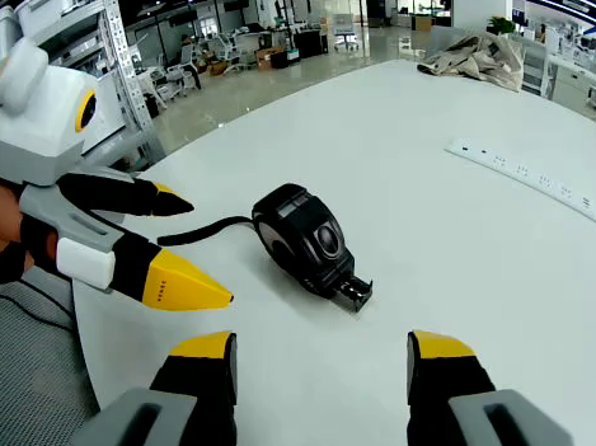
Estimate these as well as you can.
Input: Please report the distance between the lens and pixel <172, 289>.
Output: 12.1 cm
Input: depth from camera for pixel <423, 106>
Output: 50.4 cm
Input: how far between pixel <291, 196> and pixel <331, 310>
Output: 10.5 cm
Input: Looking at this photo, what's the depth of pixel <374, 13>?
Output: 472.9 cm
